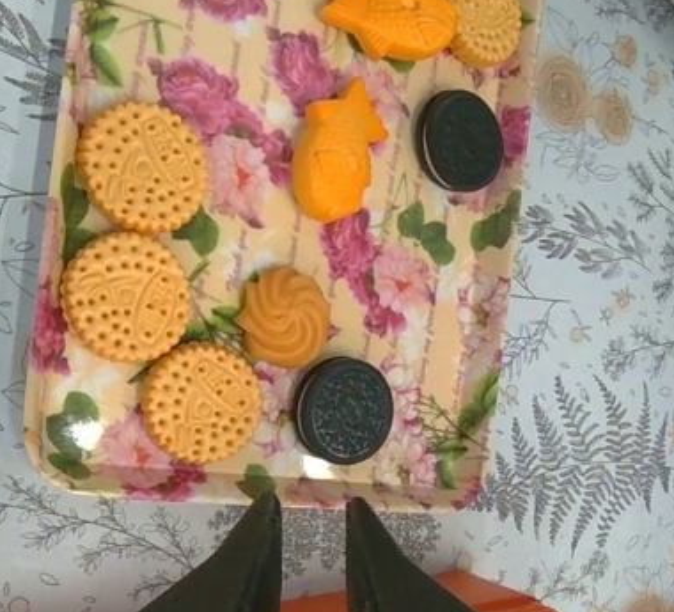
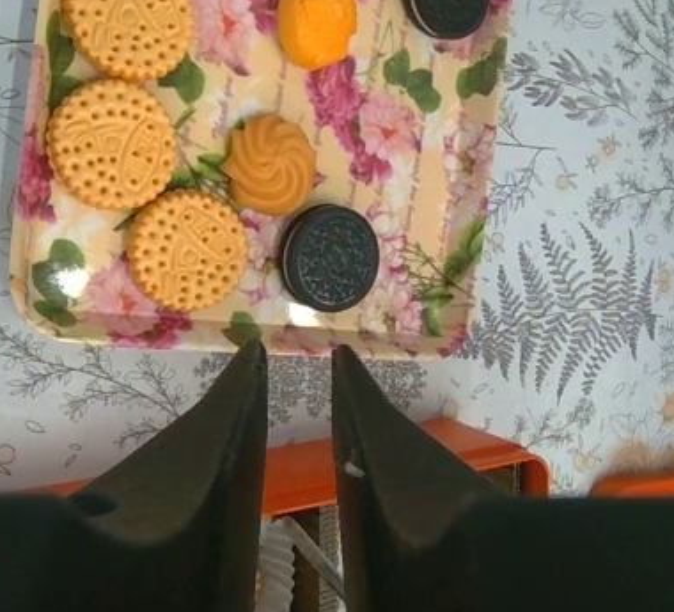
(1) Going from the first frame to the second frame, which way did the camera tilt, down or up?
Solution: down
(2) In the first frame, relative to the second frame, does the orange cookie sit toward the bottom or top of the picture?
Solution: bottom
